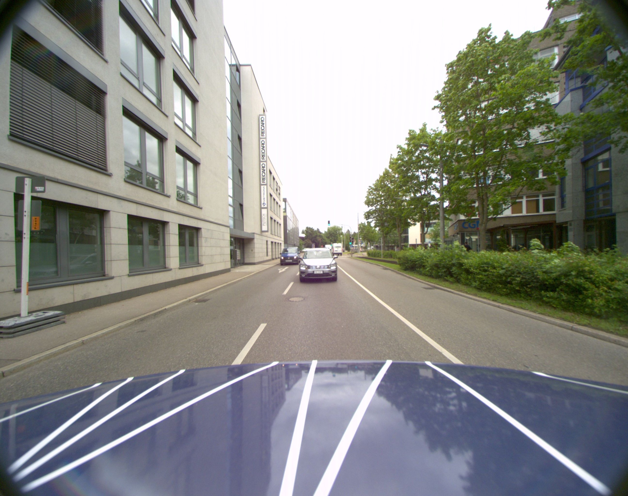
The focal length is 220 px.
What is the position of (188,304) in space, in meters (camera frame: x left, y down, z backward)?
(4.16, 1.76, -7.22)

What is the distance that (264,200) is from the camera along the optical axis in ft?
83.1

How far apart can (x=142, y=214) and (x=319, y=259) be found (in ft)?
25.1

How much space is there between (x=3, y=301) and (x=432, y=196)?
23.7 metres

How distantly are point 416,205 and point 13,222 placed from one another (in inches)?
919

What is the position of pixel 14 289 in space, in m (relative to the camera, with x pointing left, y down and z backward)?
(6.28, 0.81, -4.60)

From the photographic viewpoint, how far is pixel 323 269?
1004cm

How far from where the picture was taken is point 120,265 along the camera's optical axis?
22.9 ft

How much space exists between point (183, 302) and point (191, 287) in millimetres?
3080

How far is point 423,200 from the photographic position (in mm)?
21549

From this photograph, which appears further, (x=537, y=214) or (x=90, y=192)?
(x=537, y=214)

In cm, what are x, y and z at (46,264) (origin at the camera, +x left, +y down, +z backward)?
(636, 33, -522)

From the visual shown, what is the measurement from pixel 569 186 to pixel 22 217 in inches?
987

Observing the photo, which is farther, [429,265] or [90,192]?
[429,265]

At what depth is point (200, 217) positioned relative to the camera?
11983 millimetres

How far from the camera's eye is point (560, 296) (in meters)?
4.89

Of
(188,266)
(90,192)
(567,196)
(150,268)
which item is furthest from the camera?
(567,196)

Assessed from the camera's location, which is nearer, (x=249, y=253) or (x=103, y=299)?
(x=103, y=299)

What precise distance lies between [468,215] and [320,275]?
53.2ft

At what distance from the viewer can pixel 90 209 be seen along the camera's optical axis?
6.09 meters

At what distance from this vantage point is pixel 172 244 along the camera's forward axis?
952cm

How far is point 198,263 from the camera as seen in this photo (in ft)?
39.2

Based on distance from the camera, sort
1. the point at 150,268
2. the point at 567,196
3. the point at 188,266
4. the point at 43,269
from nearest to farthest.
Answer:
the point at 43,269 < the point at 150,268 < the point at 188,266 < the point at 567,196
